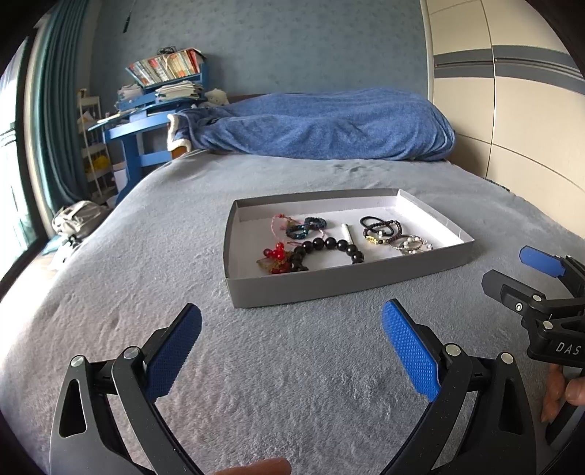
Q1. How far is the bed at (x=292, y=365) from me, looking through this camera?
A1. 14.5 cm

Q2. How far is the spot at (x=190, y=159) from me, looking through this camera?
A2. 72.6 cm

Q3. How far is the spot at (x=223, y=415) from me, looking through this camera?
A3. 10.8 cm

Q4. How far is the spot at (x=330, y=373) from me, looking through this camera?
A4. 13.7 cm

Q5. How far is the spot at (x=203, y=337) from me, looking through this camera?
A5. 16.4 cm

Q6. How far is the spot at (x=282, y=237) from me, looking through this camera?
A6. 30.0 cm

